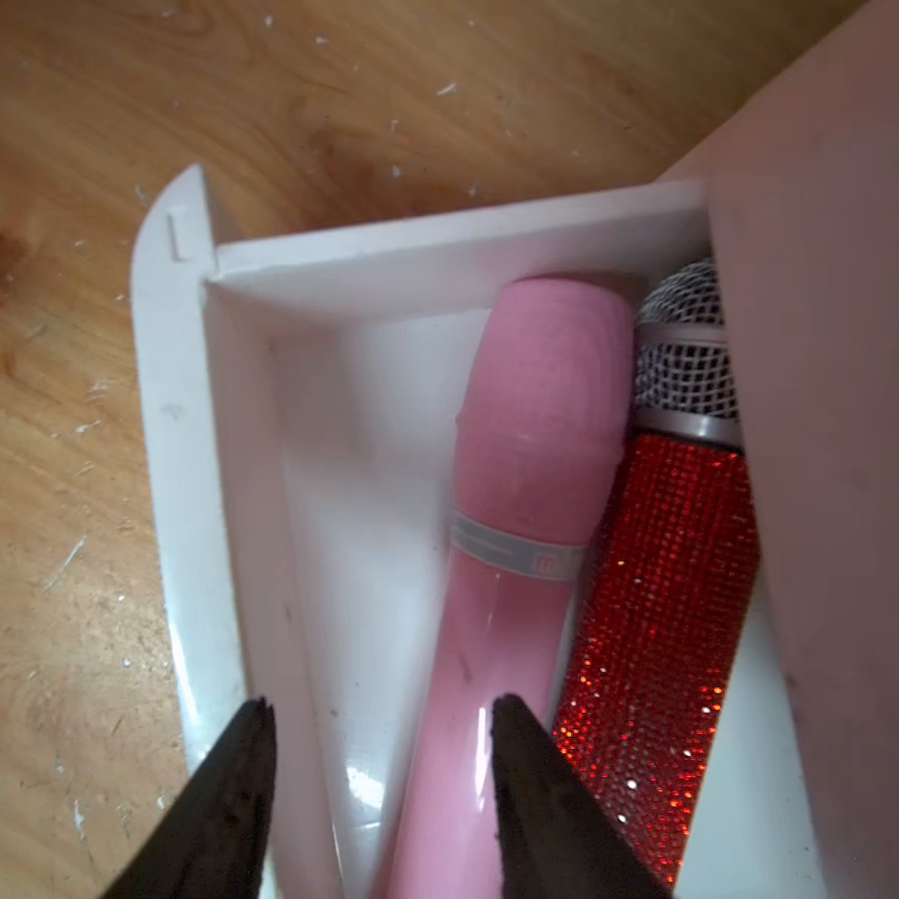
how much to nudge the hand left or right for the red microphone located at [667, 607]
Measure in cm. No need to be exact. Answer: 7 right
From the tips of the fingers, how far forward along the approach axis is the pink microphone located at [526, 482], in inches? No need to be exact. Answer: 2
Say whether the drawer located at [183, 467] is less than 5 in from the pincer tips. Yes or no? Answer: yes
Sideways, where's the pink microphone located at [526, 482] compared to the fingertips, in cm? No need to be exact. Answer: 4 right
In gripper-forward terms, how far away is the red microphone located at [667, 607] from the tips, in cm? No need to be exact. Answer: 3
